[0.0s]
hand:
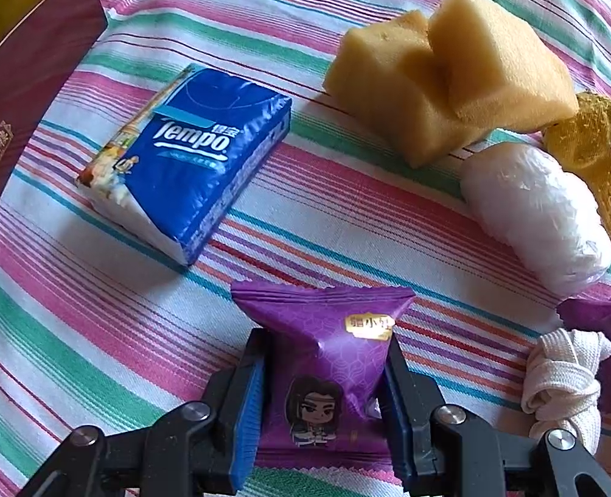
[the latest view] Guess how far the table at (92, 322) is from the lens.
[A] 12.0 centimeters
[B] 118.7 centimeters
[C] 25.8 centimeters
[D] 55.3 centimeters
A
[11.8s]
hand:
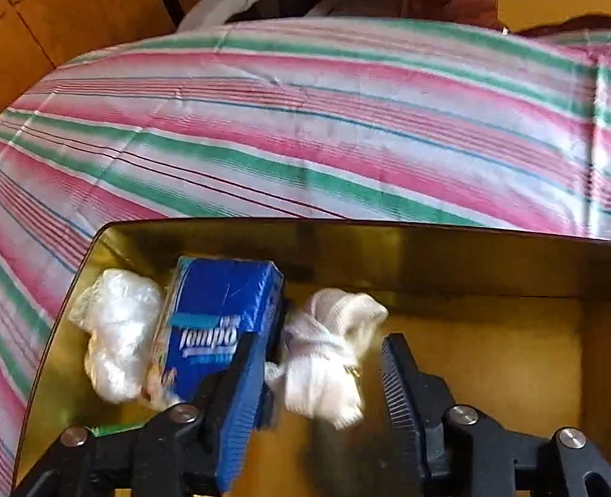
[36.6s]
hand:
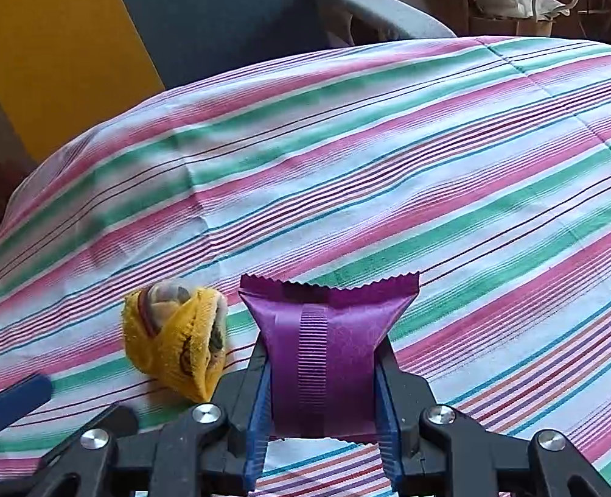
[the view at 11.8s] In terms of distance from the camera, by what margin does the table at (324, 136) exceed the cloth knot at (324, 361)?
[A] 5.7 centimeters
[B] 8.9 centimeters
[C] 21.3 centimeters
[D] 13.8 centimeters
B
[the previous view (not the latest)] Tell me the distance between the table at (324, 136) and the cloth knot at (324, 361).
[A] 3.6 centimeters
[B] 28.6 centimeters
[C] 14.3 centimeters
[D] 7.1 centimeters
C
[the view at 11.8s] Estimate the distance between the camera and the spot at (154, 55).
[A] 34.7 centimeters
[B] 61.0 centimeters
A
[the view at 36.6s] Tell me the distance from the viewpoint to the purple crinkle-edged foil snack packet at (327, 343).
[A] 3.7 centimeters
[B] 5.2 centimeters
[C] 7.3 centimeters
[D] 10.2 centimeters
D
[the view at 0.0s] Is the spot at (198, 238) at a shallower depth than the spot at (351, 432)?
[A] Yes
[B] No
B
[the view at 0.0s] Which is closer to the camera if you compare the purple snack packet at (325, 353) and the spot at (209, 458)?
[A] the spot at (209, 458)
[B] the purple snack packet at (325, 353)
A
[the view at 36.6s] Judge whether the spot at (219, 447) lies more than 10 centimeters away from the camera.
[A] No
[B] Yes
A
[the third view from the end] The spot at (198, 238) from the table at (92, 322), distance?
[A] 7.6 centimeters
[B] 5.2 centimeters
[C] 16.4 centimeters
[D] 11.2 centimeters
B
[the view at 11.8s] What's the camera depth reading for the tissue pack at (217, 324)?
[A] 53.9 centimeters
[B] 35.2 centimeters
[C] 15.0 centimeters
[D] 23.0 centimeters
C
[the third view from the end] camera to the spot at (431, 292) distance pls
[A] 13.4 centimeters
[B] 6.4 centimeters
A
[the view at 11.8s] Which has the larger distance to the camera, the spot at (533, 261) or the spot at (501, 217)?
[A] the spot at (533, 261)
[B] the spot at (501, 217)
B
